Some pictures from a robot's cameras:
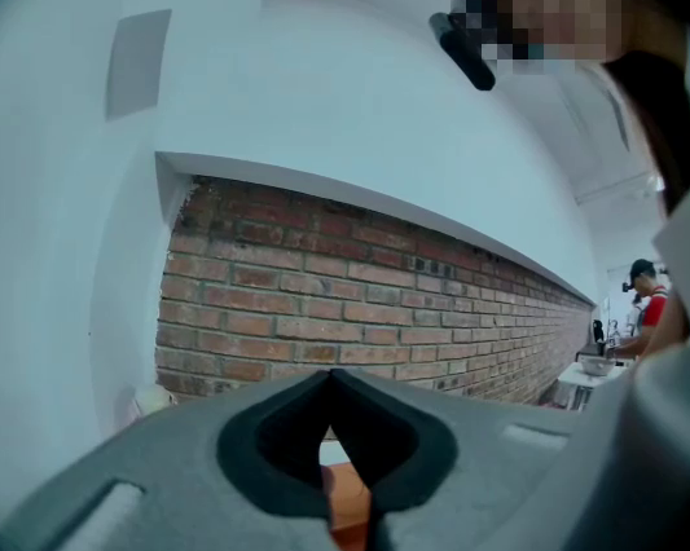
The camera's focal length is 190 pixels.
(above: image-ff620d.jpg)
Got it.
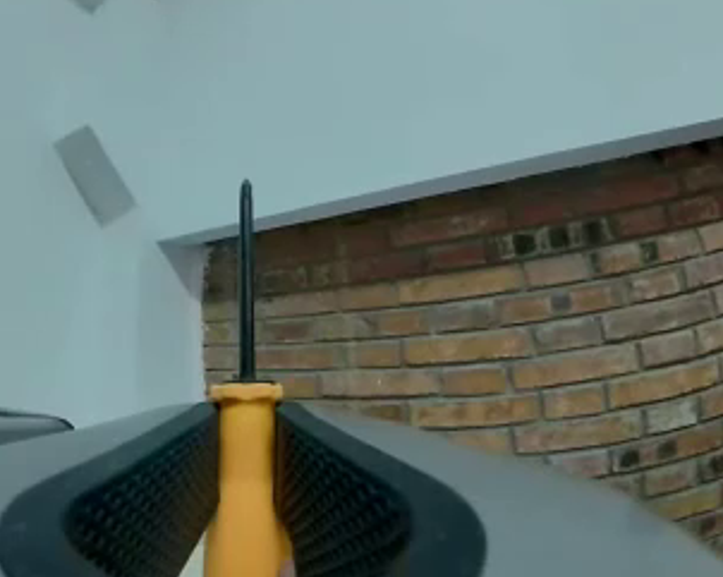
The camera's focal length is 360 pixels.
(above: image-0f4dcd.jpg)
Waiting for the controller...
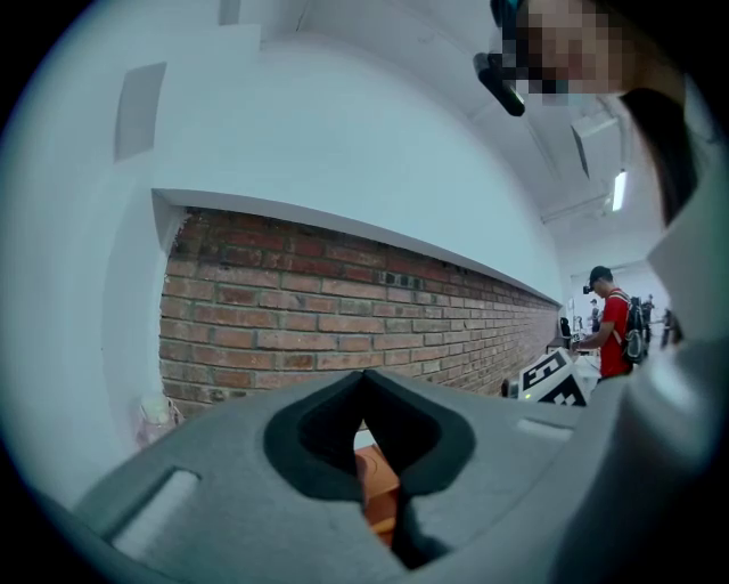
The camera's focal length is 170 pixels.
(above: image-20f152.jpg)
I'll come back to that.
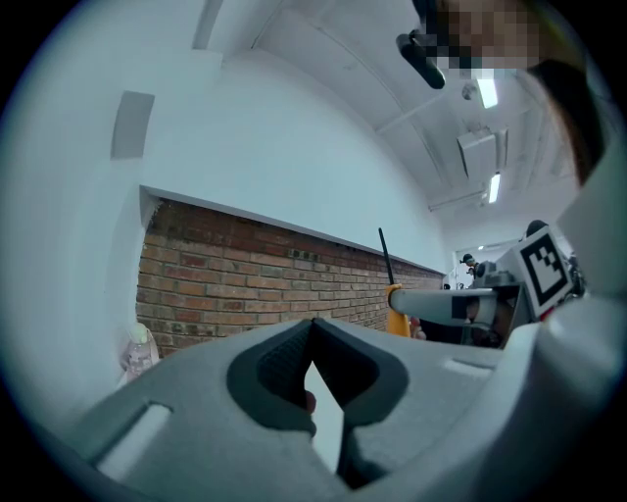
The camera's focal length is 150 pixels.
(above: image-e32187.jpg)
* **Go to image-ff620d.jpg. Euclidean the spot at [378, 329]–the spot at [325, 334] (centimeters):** 15.9
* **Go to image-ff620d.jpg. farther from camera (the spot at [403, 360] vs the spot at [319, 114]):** spot at [403, 360]
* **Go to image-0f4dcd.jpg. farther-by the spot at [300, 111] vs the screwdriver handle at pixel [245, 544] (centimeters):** 56.2
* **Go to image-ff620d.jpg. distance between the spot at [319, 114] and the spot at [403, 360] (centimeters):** 72.5
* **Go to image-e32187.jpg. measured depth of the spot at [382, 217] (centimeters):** 122.7
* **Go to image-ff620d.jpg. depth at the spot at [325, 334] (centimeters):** 49.9
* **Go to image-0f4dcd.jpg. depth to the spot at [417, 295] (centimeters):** 73.4
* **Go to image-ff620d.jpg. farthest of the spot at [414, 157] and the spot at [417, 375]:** spot at [417, 375]
